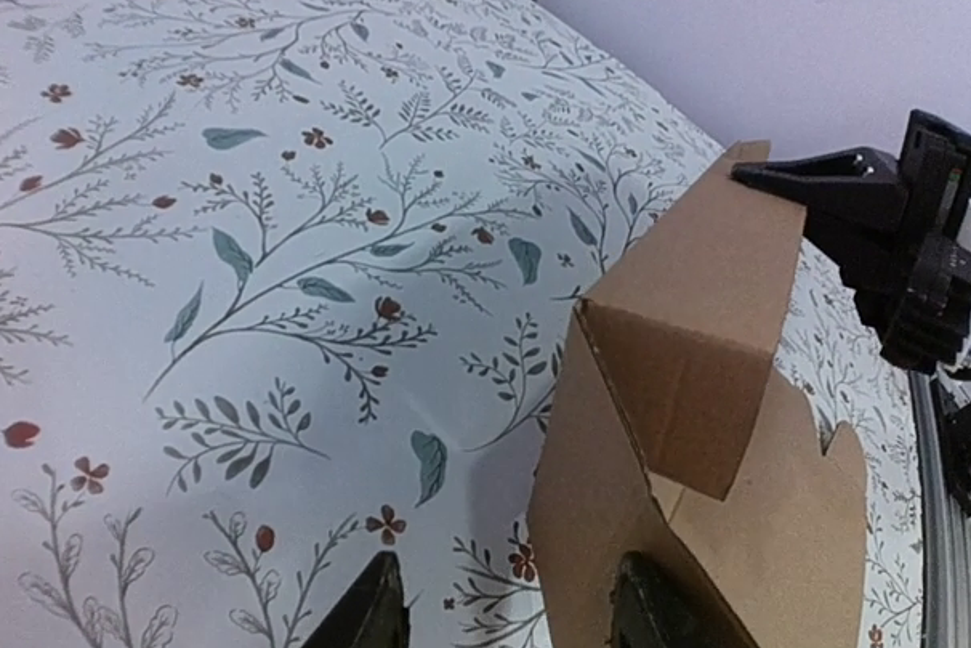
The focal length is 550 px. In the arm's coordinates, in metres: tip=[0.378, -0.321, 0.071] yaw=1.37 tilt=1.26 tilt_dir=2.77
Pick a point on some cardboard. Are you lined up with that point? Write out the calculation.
Cardboard: at (681, 457)
Spot straight below the gripper: (397, 630)
Error right in the image ~ 0.047 m
Error up in the image ~ 0.035 m
Image right, in the arm's axes = (cos(yaw), sin(yaw)) = (cos(1.37), sin(1.37)) = (0.199, 0.980)
Image up, in the arm's axes = (-sin(yaw), cos(yaw)) = (-0.980, 0.199)
Move = error right * image right + error up * image up = 0.047 * (0.199, 0.980) + 0.035 * (-0.980, 0.199) = (-0.025, 0.053) m
Goal = tip + move = (0.378, -0.321) + (-0.025, 0.053) = (0.353, -0.268) m
Distance to move = sqrt((-0.025)**2 + 0.053**2) = 0.059 m
Lined up (within 0.02 m)? 0.059 >= 0.02, so no
